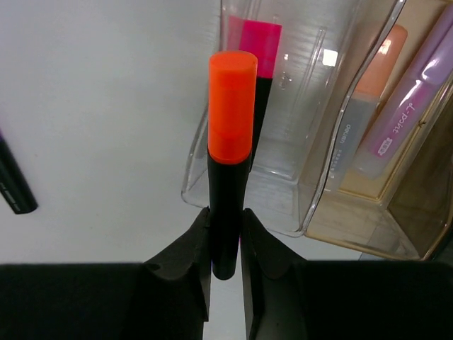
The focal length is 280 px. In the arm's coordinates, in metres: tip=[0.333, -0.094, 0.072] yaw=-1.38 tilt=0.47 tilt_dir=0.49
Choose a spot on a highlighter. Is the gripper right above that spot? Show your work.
Highlighter: pixel (429, 69)
Going straight down, the gripper lands at: (226, 213)
Error right in the image ≈ 0.116 m
Error up in the image ≈ 0.070 m
Image right, in the arm's axes = (cos(yaw), sin(yaw)) = (cos(-1.38), sin(-1.38)) = (0.190, -0.982)
Image up, in the arm's axes = (-sin(yaw), cos(yaw)) = (0.982, 0.190)
Move = error right · image right + error up · image up = 0.116 · (0.190, -0.982) + 0.070 · (0.982, 0.190) = (0.091, -0.101) m
New position = tip + move = (0.333, -0.094) + (0.091, -0.101) = (0.424, -0.195) m
Distance to move = √(0.091² + (-0.101)²) = 0.136 m
Lined up (within 0.02 m)? 0.136 ≥ 0.02, so no
